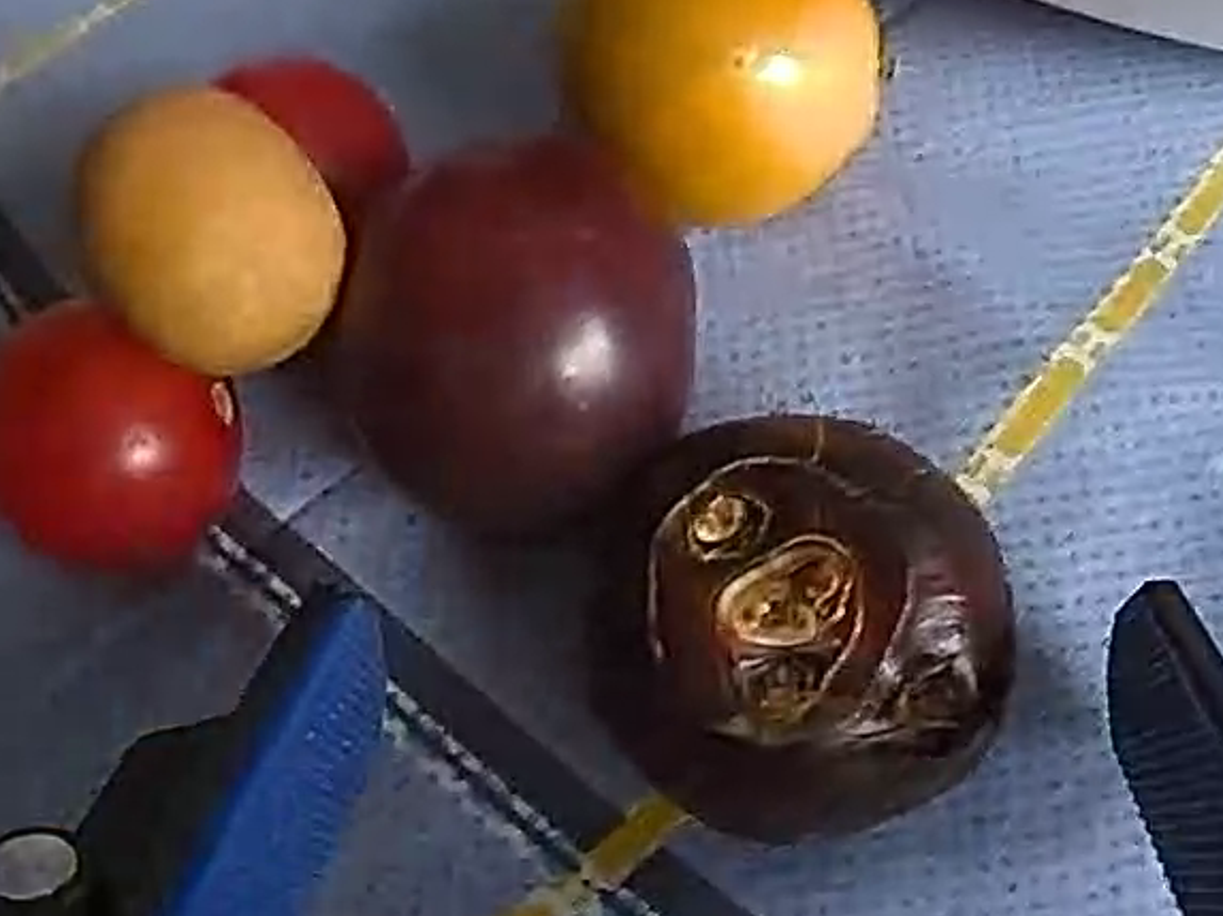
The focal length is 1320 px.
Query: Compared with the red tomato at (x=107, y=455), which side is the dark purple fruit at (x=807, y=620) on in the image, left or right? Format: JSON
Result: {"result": "right"}
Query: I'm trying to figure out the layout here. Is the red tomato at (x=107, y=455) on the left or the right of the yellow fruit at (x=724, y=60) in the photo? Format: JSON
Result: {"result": "left"}
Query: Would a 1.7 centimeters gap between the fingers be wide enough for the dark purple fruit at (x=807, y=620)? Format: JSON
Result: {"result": false}
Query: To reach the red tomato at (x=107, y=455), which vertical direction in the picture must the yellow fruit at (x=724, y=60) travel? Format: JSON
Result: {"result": "down"}
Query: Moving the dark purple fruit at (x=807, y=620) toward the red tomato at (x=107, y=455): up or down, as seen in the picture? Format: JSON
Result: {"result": "up"}
